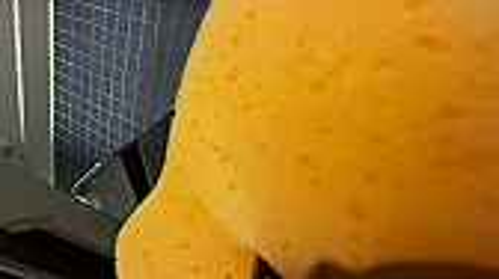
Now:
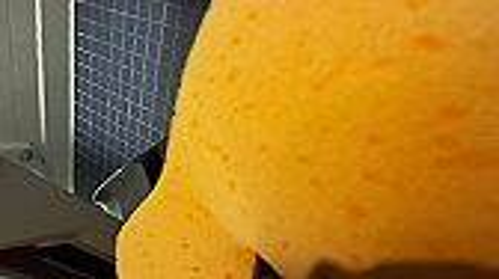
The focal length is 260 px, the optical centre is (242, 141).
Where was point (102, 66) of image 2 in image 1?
[84, 63]
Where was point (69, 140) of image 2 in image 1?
[50, 137]
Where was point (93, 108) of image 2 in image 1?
[75, 105]
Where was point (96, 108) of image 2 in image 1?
[78, 105]
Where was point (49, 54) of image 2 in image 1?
[28, 50]
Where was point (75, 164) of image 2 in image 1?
[56, 161]
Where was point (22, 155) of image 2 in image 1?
[1, 152]
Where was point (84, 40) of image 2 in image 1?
[68, 37]
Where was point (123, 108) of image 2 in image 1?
[105, 105]
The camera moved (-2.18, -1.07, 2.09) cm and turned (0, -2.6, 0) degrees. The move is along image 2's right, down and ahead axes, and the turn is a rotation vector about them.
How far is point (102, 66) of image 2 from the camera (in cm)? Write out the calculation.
In image 1: (84, 63)
Lens distortion: small
With the camera's turn undone = (84, 63) rotated by (0, 2.6, 0) degrees = (100, 65)
Disparity in x = 100 - 102 = -2 px, too small to triangulate
Depth ≈ 85.5 cm
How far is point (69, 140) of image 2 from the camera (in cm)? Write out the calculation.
In image 1: (50, 137)
Lens distortion: small
With the camera's turn undone = (50, 137) rotated by (0, 2.6, 0) degrees = (68, 137)
Disparity in y = 137 - 140 = -3 px, too small to triangulate
Depth ≈ 105.3 cm
